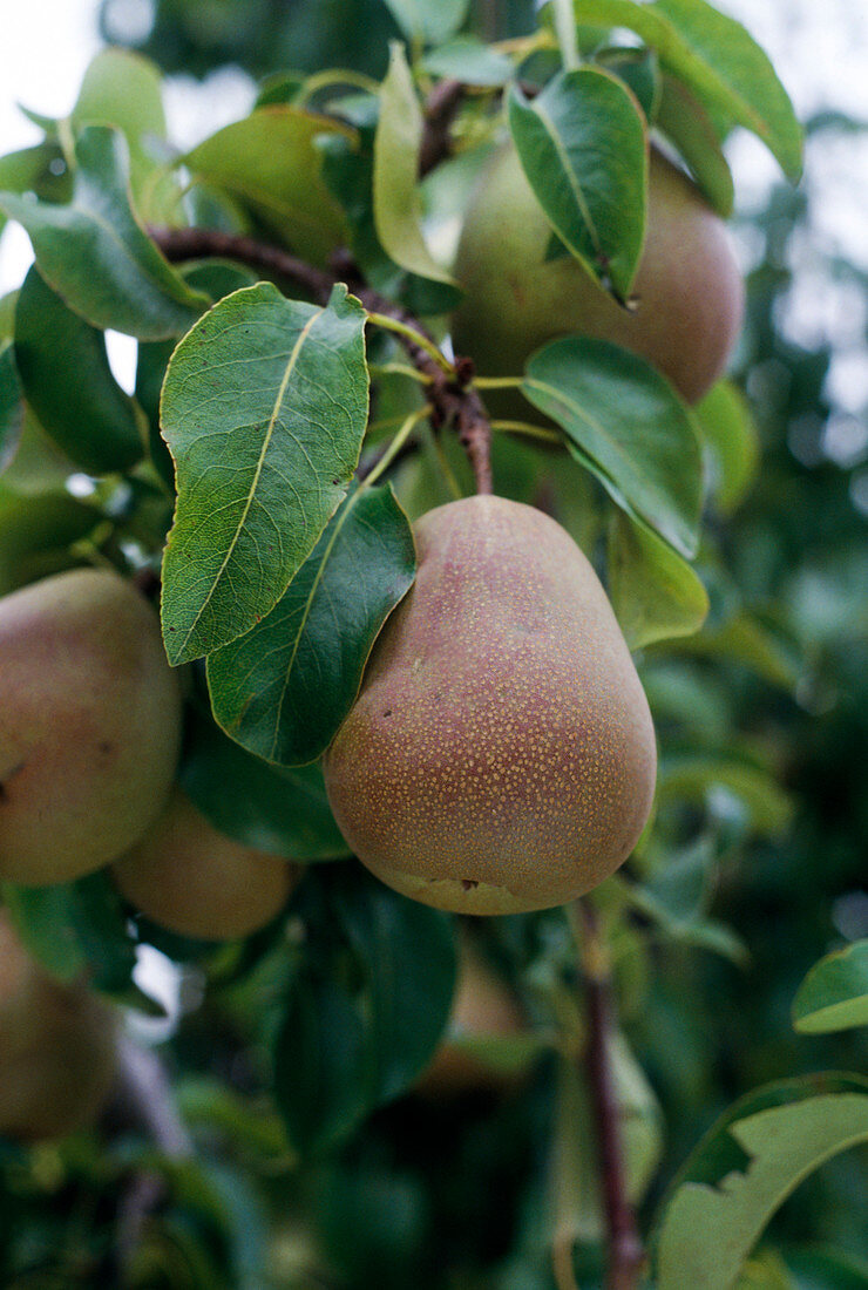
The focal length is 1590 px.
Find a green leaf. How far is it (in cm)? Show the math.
Position in the image: (257, 455)
Edges: (199, 654), (298, 300)
Size in pixels = √((298 - 199)² + (654 - 300)²) = 368 px
Real size ≈ 7.5 cm
Distance = focal length · real size / size in pixels = 1590 · 7.5 / 368 = 32.4 cm
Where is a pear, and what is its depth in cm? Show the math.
Position in the image: (494, 721)
Edges: (482, 911), (509, 501)
Size in pixels = √((509 - 482)² + (911 - 501)²) = 411 px
Real size ≈ 8.5 cm
Distance = focal length · real size / size in pixels = 1590 · 8.5 / 411 = 32.9 cm
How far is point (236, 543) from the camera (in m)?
0.32
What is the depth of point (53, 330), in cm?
41.3
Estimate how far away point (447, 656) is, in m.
0.33
